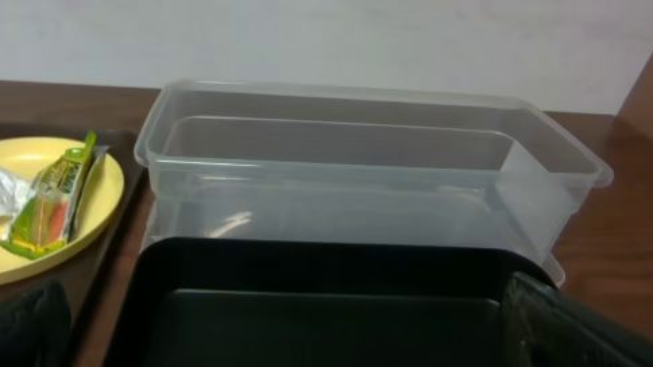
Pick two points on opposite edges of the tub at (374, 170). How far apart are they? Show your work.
True size ≈ 29.4 cm
Opposite edges: (136, 157), (587, 193)
Size in pixels = √((587 − 136)² + (193 − 157)²) = 452 px
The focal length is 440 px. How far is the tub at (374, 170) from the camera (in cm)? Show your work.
Distance = focal length × true size / size in pixels = 440 × 29.4 / 452 = 28.6 cm
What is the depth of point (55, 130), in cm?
47.2
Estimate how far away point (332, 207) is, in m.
0.29
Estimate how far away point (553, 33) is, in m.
0.55
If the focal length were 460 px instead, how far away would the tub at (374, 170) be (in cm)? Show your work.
Distance = focal length × true size / size in pixels = 460 × 29.4 / 452 = 29.9 cm
